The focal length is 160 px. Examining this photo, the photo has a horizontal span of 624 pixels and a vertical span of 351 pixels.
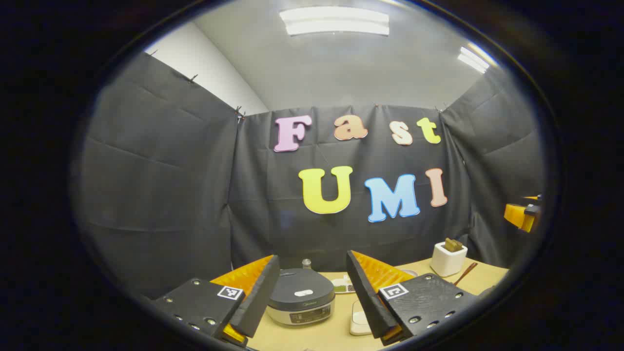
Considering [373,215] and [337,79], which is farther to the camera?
[337,79]

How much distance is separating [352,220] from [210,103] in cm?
142.9

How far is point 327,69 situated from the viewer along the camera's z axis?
198.8 cm

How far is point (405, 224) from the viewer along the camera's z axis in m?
0.80

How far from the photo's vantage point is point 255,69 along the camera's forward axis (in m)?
2.16

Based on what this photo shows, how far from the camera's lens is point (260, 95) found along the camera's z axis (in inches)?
111.99

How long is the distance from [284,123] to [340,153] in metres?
0.56

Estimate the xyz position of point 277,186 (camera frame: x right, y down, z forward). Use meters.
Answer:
(-0.245, 0.087, 1.056)

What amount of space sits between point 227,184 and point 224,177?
0.07 m

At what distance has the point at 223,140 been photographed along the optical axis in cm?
106.8

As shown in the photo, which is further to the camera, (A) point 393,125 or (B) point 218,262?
(A) point 393,125

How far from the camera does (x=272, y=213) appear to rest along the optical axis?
1.00 meters

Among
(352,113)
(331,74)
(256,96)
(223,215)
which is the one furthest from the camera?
(256,96)

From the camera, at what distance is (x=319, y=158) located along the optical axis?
1069mm

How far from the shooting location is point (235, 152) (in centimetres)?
118.8

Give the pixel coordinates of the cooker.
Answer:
(301, 303)

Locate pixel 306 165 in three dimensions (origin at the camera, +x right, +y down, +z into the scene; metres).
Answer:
(-0.042, -0.086, 1.071)

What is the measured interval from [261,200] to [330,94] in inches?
97.77
